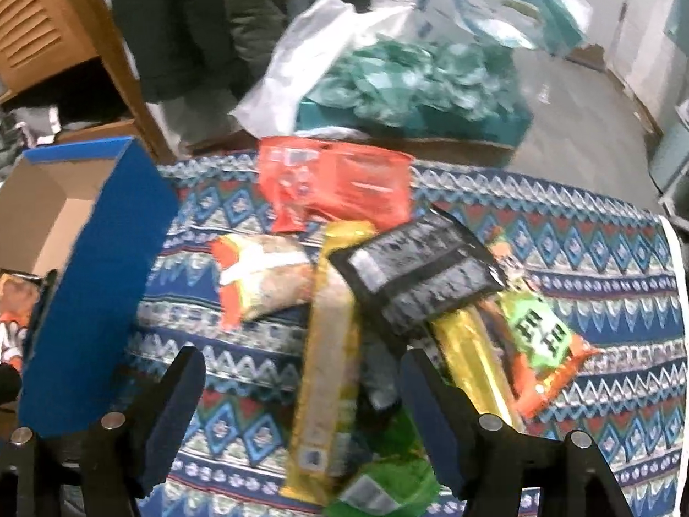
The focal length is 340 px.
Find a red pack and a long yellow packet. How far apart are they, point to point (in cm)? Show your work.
Red pack: pixel (345, 181), depth ≈ 29.7 cm
Long yellow packet: pixel (328, 380), depth ≈ 22.3 cm
Gap across the image ≈ 15.5 cm
Depth gap = 29.7 - 22.3 = 7.4 cm
Total distance = √(gap across the image² + depth gap²) = √(15.5² + 7.4²) = 17.2 cm
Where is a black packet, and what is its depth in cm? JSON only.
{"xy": [422, 270], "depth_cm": 22.1}
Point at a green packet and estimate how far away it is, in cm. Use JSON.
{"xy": [389, 490], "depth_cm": 17.5}
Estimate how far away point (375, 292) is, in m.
0.222
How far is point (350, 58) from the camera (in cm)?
38.1
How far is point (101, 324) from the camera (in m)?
0.257
